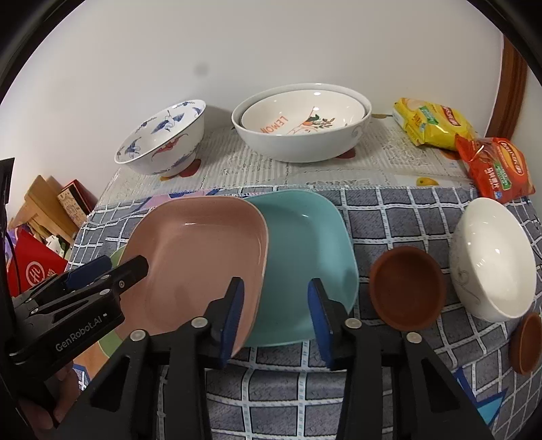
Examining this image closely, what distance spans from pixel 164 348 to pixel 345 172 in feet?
0.803

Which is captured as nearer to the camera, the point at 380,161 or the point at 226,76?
the point at 380,161

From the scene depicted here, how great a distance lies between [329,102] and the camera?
11.47 inches

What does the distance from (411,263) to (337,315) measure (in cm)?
11.3

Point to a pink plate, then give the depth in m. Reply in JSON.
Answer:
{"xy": [197, 257], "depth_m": 0.174}

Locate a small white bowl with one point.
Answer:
(491, 257)

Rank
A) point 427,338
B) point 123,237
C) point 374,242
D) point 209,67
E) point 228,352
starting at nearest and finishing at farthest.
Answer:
point 228,352
point 427,338
point 374,242
point 123,237
point 209,67

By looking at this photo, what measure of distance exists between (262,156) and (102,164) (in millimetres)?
497

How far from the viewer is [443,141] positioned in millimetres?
228

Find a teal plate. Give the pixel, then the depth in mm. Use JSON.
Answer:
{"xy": [305, 244], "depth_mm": 199}

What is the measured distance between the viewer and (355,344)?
0.065 meters

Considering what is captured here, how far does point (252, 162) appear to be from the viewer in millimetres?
290

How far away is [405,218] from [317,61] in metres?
0.296

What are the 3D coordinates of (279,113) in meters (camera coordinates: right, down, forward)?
(0.008, -0.198, 0.315)

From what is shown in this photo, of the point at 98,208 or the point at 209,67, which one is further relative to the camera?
the point at 98,208

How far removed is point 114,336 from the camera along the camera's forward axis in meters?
0.152

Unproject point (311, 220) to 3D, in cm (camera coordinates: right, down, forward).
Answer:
(3.5, -1.0, 20.1)

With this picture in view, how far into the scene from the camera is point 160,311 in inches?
5.98

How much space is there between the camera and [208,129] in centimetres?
37.6

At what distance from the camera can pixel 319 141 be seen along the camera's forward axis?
0.204 m
